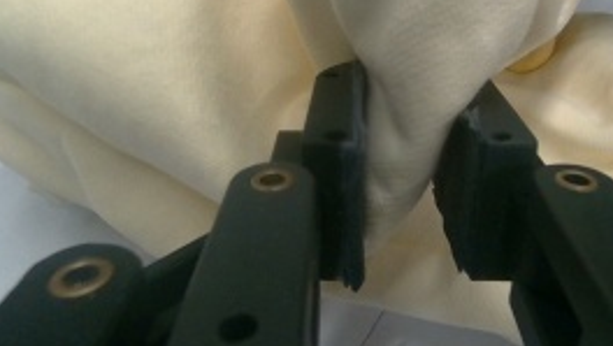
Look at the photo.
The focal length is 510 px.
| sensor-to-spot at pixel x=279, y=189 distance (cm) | 7.3 |
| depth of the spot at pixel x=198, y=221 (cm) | 10.7 |
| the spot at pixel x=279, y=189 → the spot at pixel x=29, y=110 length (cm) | 7.3 |
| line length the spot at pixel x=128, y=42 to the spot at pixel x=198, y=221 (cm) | 3.9 |
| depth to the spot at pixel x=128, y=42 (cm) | 10.4 |
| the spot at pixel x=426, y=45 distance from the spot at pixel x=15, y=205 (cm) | 12.0 |
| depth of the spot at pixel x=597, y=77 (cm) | 12.5 |
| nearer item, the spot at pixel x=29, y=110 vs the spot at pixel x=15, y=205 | spot at pixel x=29, y=110 |
